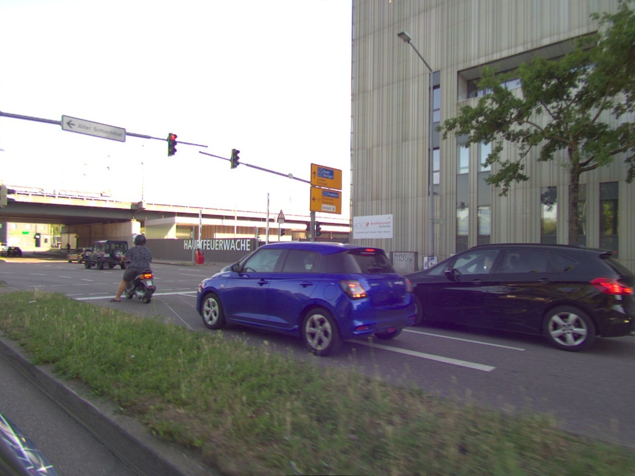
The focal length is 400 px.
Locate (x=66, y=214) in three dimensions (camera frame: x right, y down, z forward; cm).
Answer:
(-3127, -287, 5007)

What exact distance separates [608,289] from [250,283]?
5107 millimetres

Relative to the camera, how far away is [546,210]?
20806 mm

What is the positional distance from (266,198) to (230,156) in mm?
11745

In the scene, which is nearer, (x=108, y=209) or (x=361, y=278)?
(x=361, y=278)

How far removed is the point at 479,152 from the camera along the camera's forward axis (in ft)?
76.5

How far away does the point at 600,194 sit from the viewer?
19.1 meters

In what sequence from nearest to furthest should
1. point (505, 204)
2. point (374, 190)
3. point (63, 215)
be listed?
point (505, 204), point (374, 190), point (63, 215)

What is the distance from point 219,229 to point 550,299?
49822mm

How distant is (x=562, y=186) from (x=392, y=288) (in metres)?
19.3

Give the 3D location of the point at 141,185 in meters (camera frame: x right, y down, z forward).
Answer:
(-23.47, -6.77, 53.50)

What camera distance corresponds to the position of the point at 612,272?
5396 millimetres

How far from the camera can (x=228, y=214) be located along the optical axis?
62178 millimetres

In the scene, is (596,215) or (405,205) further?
(405,205)

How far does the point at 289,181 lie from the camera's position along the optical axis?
20551 millimetres

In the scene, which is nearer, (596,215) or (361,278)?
(361,278)

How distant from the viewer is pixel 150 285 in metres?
9.76

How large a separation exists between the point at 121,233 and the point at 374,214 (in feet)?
137

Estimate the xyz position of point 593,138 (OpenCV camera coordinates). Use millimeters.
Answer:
(11627, -4073, 16375)

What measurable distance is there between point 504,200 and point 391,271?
761 inches

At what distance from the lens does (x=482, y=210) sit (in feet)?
75.7

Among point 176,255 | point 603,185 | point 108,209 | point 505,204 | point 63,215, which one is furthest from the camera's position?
point 108,209

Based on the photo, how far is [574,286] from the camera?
5638 millimetres
